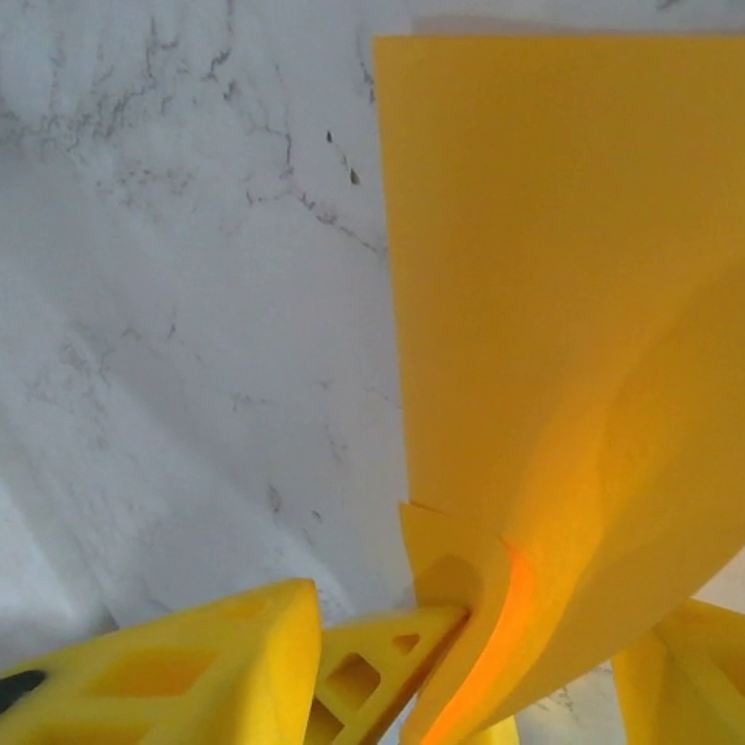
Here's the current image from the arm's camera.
Q: How far across, left or right, is the paper seen at (672, 249) from the jaws, in inches? Answer in a sentence.
A: The sideways correction needed to align the end effector with the paper seen at (672, 249) is 1.1 inches right.
Q: how about the paper seen at (672, 249), up or down from the gripper axis in the gripper cam? Answer in a sentence.
A: The gripper, to aim squarely at the paper seen at (672, 249), must move in the image up.
Q: If the gripper moves 1 inch in the direction it points, is it still short of the paper seen at (672, 249), or not? Return a boolean.
A: False
